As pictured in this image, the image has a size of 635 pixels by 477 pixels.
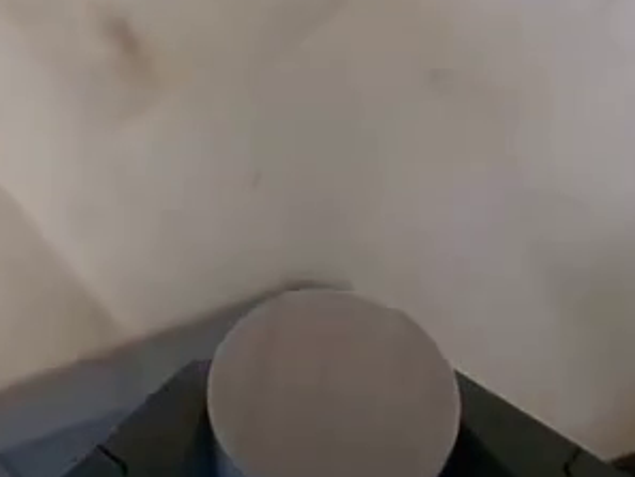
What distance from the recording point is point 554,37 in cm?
20.5

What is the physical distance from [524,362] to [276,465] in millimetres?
190

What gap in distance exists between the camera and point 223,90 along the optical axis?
21.8 centimetres

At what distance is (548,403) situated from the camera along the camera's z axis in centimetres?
25.4

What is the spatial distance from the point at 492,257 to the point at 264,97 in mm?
91

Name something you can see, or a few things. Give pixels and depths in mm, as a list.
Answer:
- pale cylinder block [328,441]: 77 mm

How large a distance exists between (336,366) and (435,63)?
14.6 cm

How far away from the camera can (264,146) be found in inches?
8.84

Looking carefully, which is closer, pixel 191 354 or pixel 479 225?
pixel 479 225

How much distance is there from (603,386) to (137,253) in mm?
171

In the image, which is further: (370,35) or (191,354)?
(191,354)

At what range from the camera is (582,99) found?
8.33 inches

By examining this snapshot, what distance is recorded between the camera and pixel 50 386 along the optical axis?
10.59 inches

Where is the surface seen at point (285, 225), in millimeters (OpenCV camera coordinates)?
(-12, -4, 235)

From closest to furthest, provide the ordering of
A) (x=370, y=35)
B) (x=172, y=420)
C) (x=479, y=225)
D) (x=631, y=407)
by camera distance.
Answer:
(x=172, y=420), (x=370, y=35), (x=479, y=225), (x=631, y=407)

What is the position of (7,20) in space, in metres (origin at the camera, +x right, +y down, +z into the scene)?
(-0.099, -0.069, 0.214)

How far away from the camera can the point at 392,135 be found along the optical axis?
220 millimetres

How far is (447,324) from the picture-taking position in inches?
9.65
